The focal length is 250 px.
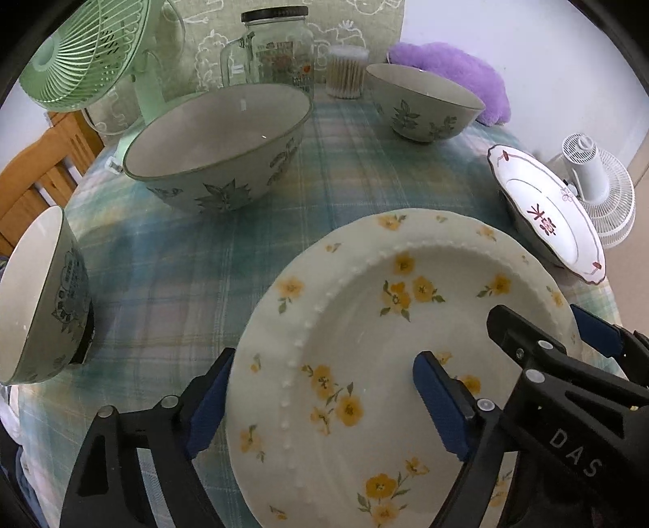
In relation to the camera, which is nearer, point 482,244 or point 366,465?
point 366,465

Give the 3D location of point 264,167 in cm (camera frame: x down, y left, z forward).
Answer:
(-5.9, 3.2, 11.5)

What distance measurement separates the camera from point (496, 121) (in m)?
0.273

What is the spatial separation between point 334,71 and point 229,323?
0.325m

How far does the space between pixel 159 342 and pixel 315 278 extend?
0.337 feet

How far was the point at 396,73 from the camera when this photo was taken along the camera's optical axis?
0.196 meters

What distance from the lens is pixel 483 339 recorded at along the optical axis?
0.120 metres

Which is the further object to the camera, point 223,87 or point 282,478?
point 223,87

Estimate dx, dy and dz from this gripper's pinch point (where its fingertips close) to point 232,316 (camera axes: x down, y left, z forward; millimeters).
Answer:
(-16, 53, 1)

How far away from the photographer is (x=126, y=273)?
141mm

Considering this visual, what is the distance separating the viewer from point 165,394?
0.355 ft

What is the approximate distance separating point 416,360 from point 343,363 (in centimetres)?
3.5

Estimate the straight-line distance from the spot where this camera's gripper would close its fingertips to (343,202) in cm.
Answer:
10.3

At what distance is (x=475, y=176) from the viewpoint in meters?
0.204

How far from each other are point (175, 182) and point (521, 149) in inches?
17.63

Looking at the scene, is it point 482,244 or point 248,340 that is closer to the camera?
point 248,340

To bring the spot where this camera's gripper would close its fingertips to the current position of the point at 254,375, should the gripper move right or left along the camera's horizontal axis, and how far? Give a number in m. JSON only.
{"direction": "left", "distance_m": 0.028}

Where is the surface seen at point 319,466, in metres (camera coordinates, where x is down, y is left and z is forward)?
(0.074, 0.003, 0.082)

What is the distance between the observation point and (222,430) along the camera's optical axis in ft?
0.340

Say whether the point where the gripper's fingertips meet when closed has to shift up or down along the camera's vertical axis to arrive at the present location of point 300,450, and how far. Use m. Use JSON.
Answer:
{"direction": "down", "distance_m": 0.029}

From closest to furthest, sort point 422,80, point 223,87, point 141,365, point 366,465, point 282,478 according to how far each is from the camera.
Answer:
point 282,478 < point 366,465 < point 141,365 < point 223,87 < point 422,80

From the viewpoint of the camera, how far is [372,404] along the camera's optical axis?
0.108 metres

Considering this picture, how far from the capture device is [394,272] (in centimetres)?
12.3

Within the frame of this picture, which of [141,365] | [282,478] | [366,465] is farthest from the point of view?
[141,365]

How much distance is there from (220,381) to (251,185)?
97 millimetres

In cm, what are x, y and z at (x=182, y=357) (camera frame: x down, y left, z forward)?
(4.2, 8.1, 11.9)

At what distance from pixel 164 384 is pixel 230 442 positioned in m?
0.064
